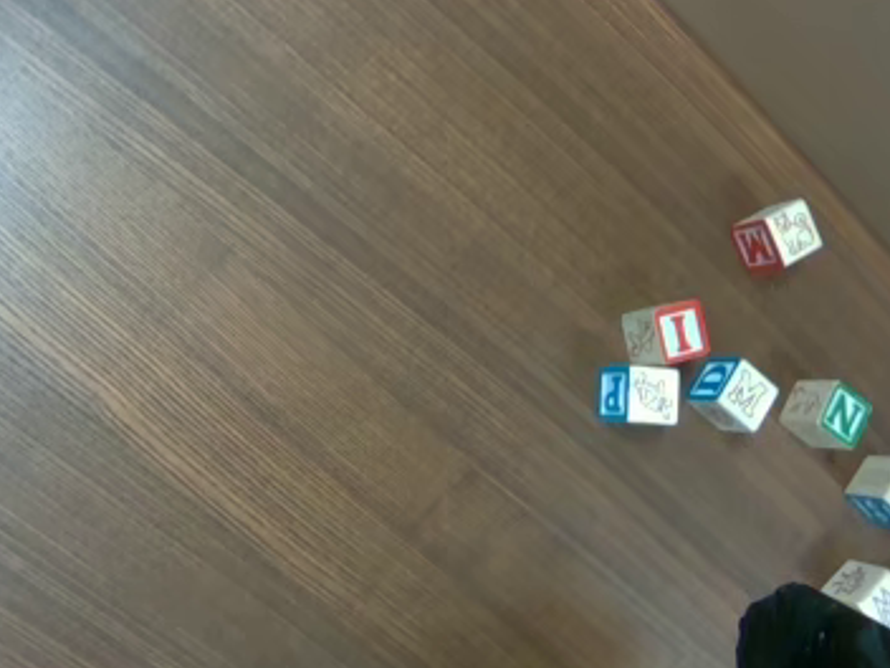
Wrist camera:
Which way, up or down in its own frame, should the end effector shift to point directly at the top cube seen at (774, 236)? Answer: Down.
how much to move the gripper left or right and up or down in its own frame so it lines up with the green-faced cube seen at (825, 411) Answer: Right by 259 mm and down by 168 mm.
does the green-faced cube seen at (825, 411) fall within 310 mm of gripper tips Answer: Nope.
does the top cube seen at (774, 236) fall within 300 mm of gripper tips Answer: Nope.
